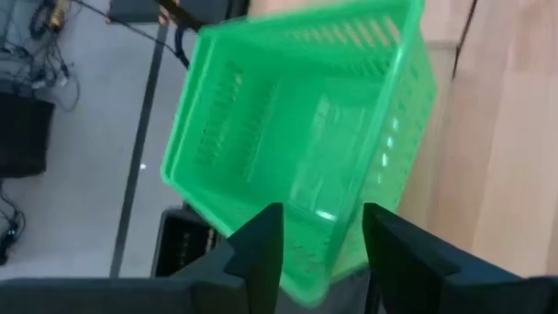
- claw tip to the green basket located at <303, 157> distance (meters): 0.117
